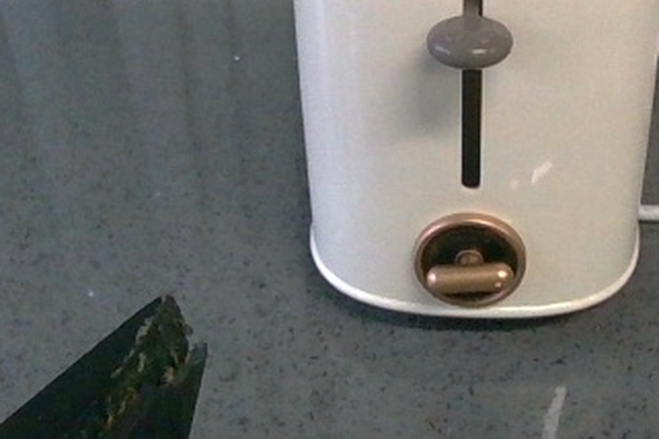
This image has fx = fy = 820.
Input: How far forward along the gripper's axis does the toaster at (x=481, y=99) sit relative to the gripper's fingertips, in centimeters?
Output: 14.9cm
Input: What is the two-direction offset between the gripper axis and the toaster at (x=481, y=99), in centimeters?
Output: 0.5cm right and 5.0cm down
